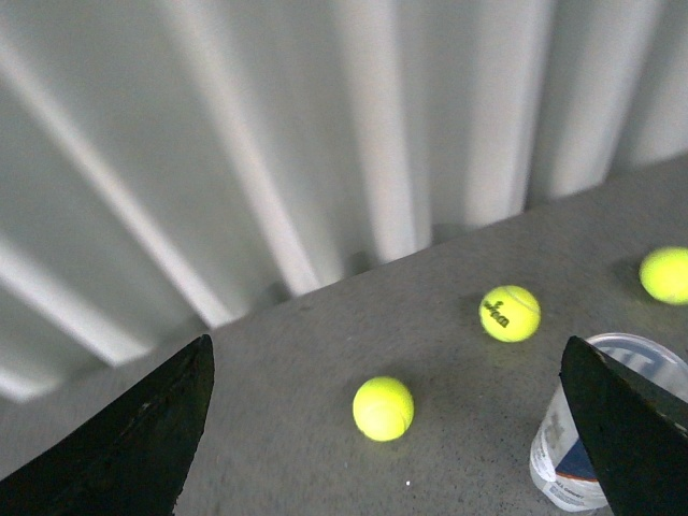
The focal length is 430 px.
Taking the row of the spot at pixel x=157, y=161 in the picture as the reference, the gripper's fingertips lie below it.
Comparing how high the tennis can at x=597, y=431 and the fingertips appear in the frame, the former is lower.
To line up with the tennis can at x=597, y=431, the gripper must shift right.
